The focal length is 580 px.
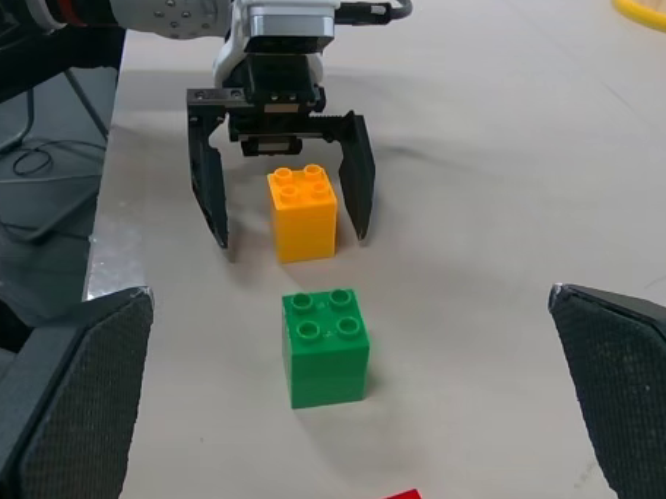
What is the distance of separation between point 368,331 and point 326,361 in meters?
0.052

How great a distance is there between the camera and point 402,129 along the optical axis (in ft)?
1.299

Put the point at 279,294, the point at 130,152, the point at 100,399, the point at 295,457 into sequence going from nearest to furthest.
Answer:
the point at 100,399, the point at 295,457, the point at 279,294, the point at 130,152

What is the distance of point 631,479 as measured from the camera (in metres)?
0.082

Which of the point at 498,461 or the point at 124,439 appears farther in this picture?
the point at 498,461

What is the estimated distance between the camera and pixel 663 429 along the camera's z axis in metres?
0.075

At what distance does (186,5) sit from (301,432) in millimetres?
247

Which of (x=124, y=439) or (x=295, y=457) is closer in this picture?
(x=124, y=439)

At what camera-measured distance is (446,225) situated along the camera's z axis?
0.323 metres

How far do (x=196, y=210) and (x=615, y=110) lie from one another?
0.317 m

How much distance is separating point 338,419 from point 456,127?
0.799ft

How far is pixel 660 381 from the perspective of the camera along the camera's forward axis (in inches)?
2.96

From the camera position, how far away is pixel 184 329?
0.849 ft

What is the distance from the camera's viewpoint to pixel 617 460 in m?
0.085

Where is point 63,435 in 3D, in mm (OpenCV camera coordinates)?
(-30, 21, 63)

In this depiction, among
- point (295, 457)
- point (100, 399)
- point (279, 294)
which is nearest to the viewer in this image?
point (100, 399)

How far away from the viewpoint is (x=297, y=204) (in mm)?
272

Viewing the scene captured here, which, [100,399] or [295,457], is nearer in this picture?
[100,399]

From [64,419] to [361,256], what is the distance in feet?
0.796

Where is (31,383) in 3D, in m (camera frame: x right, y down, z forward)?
(-0.034, 0.015, 0.063)

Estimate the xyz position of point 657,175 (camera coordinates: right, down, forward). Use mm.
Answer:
(203, -46, 371)

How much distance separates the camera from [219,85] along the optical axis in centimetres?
31.7
